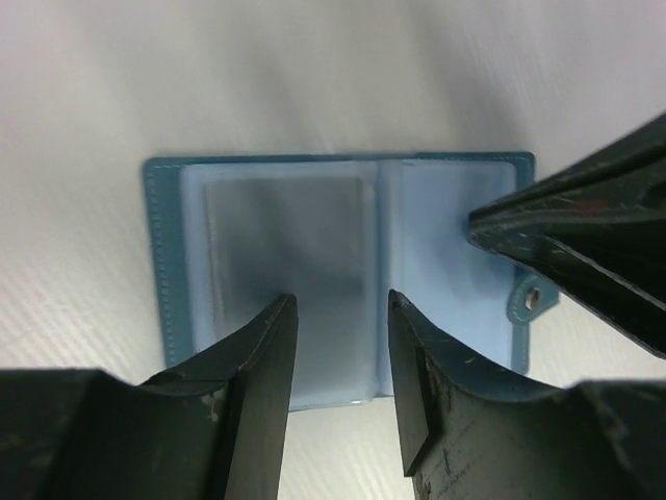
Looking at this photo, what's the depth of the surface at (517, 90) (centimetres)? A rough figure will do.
17
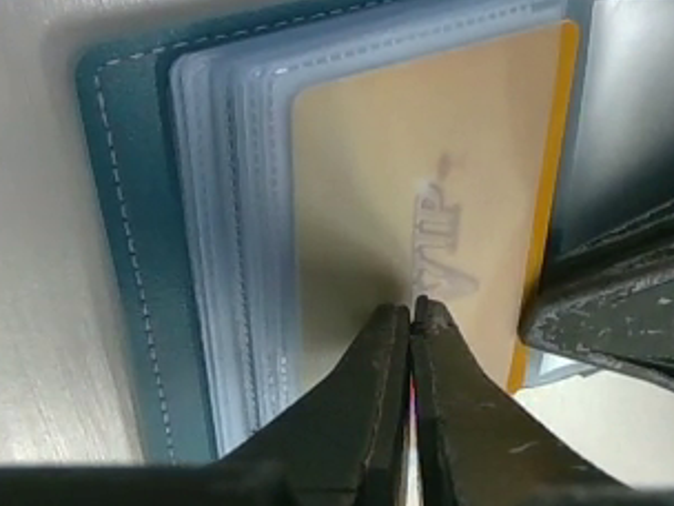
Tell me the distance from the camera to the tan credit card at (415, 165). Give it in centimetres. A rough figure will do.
14
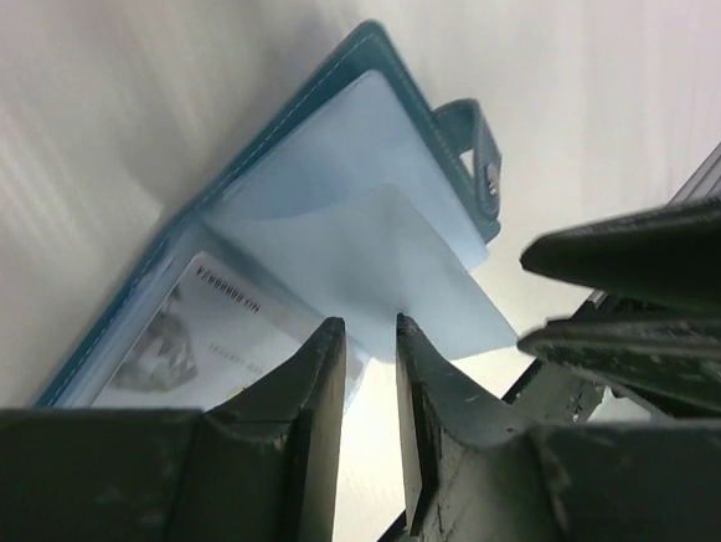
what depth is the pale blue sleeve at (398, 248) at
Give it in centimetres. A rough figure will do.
15
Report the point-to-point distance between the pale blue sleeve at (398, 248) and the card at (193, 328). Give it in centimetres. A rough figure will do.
6
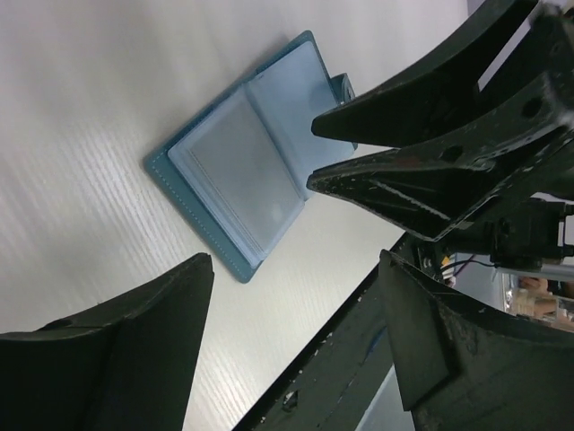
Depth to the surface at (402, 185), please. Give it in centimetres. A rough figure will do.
18
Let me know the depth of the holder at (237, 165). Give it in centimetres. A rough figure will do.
22
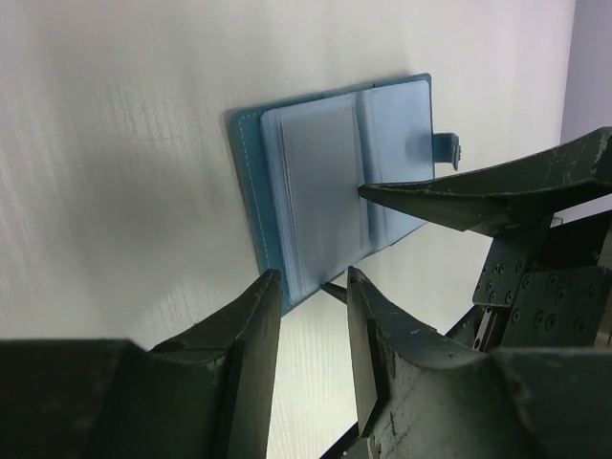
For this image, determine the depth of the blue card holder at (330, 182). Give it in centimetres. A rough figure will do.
20
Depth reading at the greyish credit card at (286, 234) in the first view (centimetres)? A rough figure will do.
15
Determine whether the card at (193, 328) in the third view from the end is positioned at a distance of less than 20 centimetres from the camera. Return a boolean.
True
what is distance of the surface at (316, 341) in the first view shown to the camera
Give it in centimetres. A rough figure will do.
16
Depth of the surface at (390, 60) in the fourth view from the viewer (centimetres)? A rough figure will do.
38
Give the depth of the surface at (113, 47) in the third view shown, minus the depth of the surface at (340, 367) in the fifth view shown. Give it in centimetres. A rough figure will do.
-13
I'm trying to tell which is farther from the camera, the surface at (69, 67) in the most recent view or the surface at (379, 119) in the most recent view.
surface at (379, 119) in the most recent view
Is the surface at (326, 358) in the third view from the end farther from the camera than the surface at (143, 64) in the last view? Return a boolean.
False
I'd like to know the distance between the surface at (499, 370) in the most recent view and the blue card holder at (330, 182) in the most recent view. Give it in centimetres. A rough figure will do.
17
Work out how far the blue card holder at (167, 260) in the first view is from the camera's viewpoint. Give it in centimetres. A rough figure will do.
14
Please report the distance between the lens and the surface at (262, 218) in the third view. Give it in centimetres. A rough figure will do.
14
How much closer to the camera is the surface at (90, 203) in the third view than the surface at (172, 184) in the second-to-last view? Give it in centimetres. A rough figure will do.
7
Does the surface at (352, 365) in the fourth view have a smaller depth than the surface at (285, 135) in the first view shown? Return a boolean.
False
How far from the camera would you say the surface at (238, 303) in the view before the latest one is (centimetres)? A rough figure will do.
24
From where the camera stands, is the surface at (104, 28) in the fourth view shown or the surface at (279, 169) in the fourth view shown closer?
surface at (104, 28) in the fourth view shown
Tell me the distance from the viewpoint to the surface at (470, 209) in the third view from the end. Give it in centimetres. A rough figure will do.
17
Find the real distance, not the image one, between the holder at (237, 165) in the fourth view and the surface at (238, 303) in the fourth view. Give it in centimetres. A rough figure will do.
9
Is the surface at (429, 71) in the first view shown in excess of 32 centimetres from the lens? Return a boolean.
False
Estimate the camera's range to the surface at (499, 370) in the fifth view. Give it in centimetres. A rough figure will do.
3
